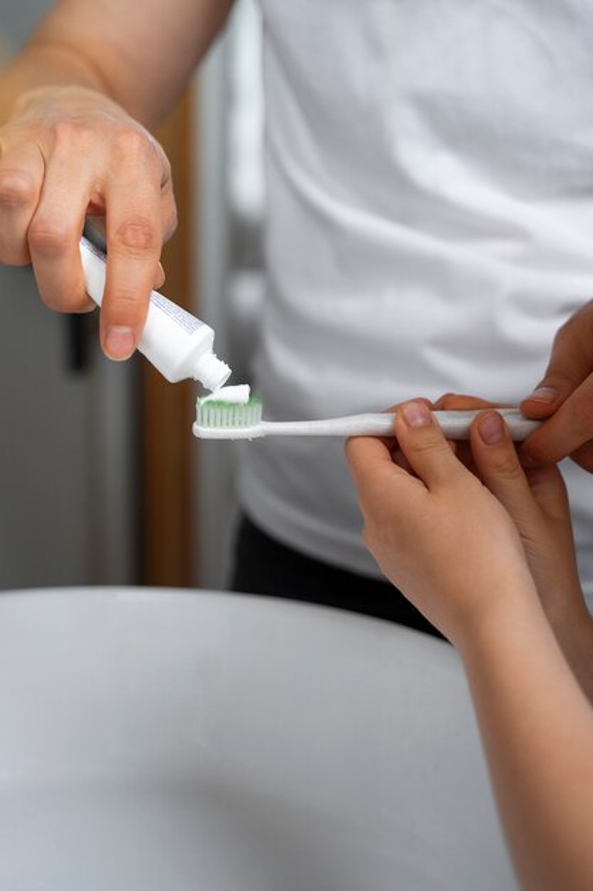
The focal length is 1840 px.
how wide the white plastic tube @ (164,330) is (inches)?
Around 1.1 in
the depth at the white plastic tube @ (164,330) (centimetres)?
Around 81.7 cm
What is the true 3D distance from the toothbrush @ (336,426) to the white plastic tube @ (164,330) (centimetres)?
Around 11.0 cm
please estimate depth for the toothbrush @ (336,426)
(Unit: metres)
Around 0.883 m
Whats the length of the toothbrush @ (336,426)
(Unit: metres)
Around 0.162 m
